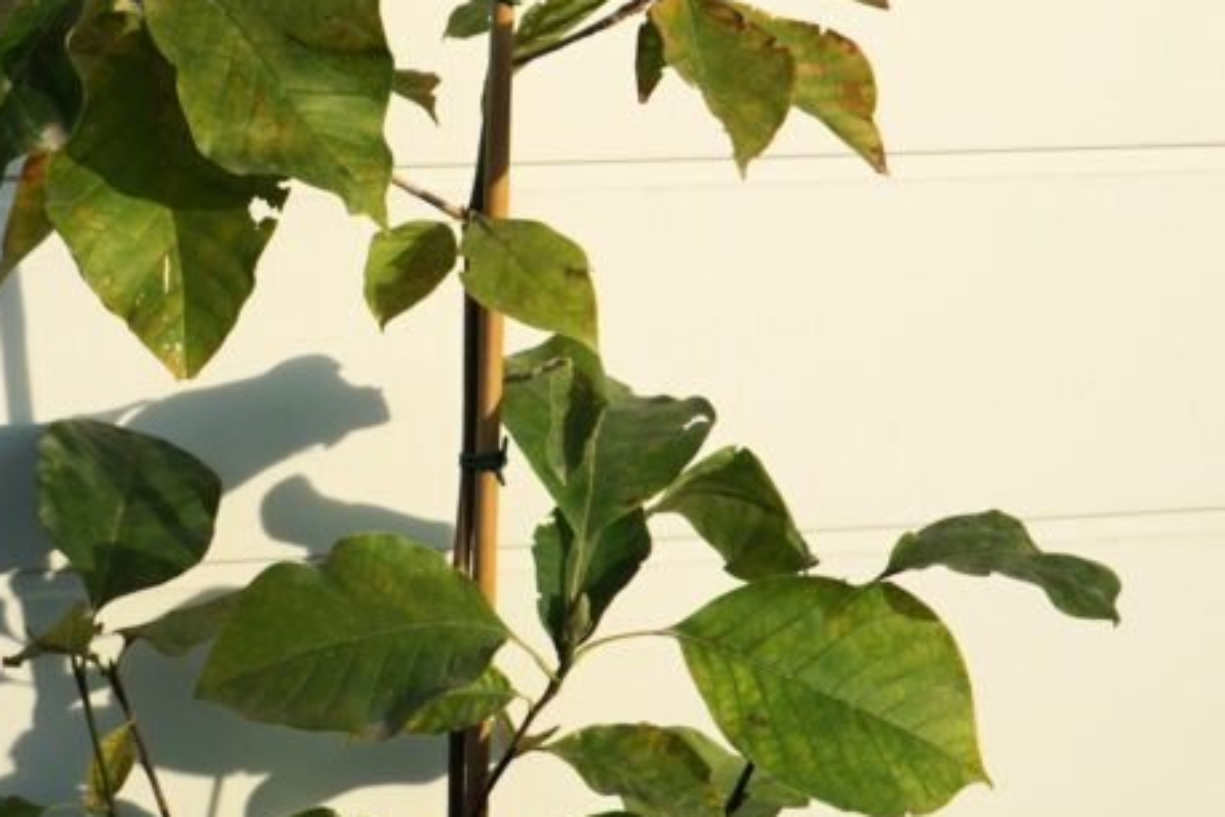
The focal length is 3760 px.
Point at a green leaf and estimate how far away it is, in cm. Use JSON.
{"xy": [153, 201], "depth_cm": 164.0}
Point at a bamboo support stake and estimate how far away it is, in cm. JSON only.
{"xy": [500, 188], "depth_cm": 173.3}
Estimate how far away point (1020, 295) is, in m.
2.118
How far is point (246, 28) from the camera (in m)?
1.578
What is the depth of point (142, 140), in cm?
162.7
